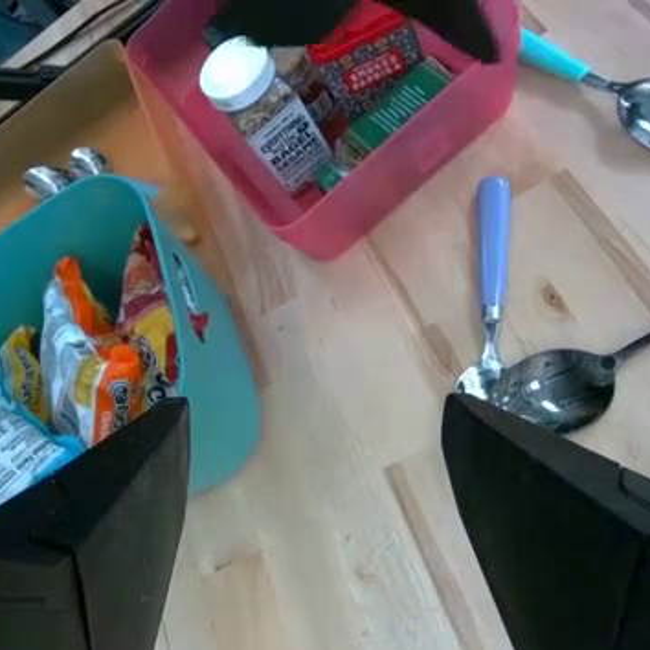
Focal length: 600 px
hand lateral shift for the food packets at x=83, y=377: left: 12 centimetres
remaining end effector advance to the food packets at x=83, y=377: 21 centimetres
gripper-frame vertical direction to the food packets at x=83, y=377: down
